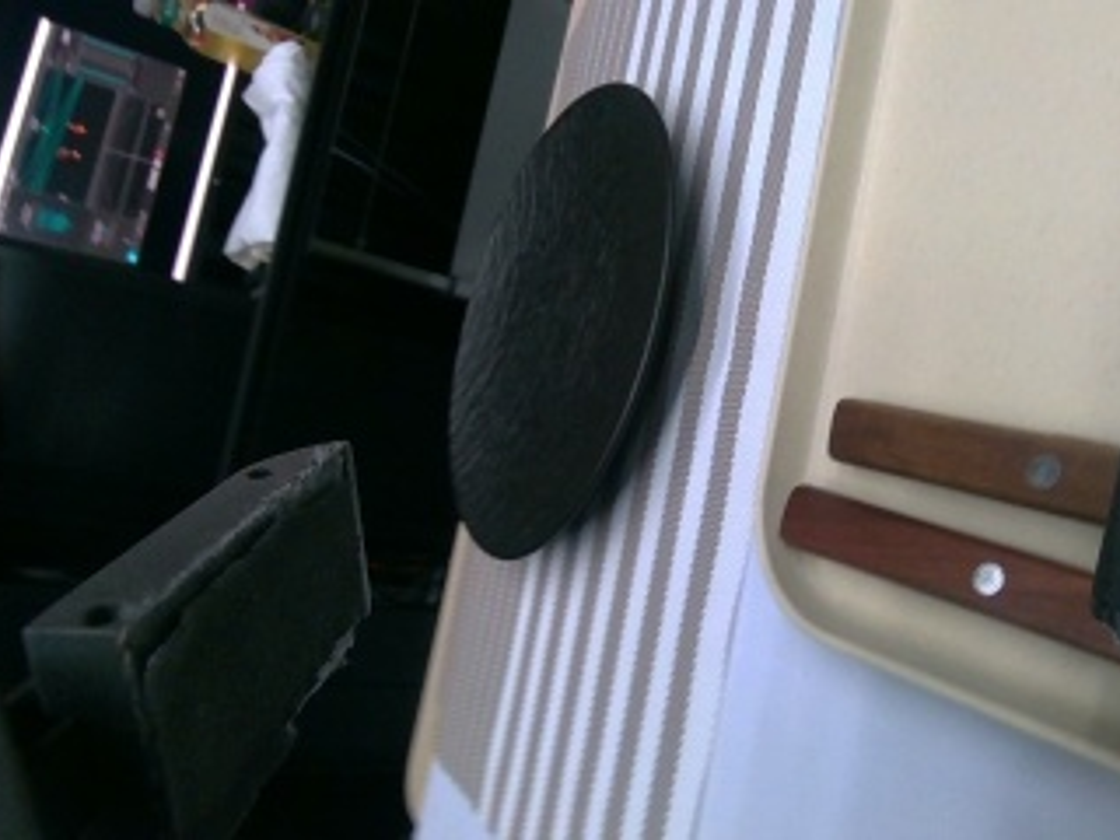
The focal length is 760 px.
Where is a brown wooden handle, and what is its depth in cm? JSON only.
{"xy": [1051, 474], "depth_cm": 13.6}
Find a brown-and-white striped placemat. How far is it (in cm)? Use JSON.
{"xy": [586, 635], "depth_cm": 29.5}
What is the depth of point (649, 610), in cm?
26.2
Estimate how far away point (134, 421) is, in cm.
128.7
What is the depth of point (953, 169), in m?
0.18
